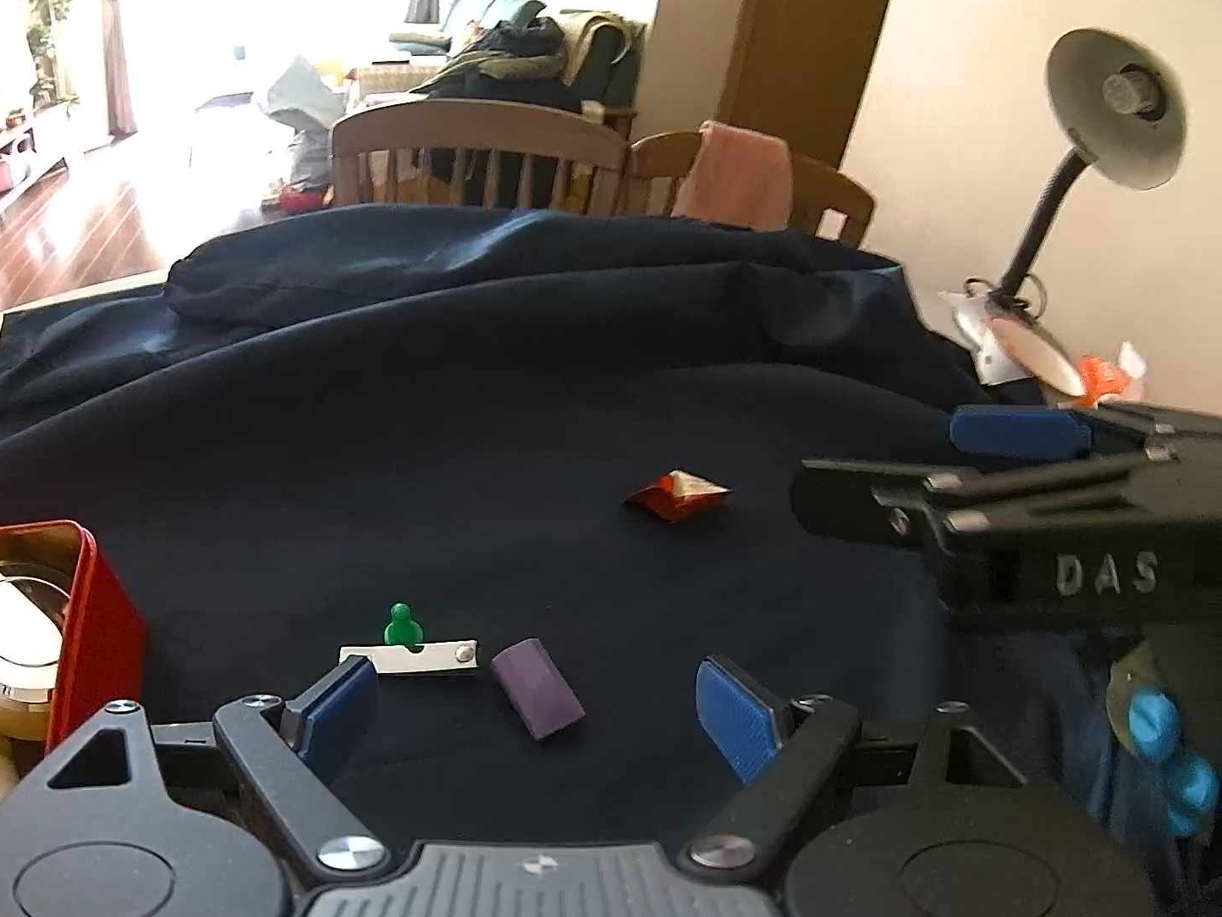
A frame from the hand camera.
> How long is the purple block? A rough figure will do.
38 mm
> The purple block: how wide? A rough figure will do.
22 mm
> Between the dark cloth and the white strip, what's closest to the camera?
the white strip
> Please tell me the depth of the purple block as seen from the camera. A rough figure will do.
235 mm
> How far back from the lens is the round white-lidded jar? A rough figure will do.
168 mm
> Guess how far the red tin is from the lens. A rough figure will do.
192 mm
